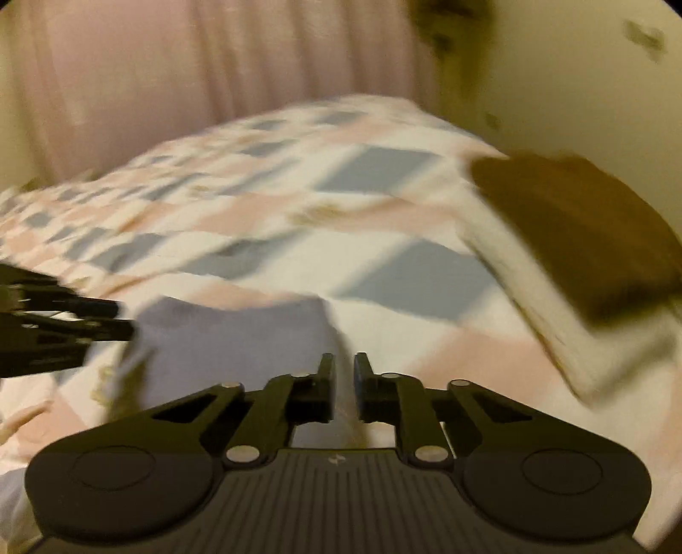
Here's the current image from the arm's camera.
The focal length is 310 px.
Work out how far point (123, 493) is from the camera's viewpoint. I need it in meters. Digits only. 0.037
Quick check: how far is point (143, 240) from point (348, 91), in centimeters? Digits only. 160.5
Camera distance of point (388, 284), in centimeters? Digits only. 31.1
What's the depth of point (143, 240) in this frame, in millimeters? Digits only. 528
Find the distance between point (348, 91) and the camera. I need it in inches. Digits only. 64.5
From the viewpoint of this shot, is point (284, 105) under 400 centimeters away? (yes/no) yes
